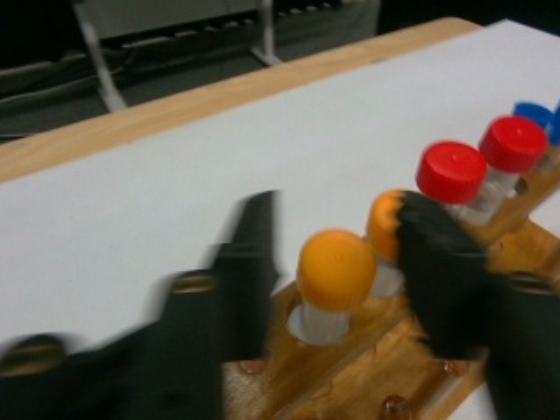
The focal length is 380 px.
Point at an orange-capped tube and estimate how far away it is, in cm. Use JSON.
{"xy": [385, 205], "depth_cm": 10.0}
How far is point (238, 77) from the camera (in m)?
0.486
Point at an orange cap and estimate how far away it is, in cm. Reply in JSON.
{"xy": [336, 263], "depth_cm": 10.9}
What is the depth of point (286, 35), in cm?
215.6
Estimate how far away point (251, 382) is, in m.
0.118
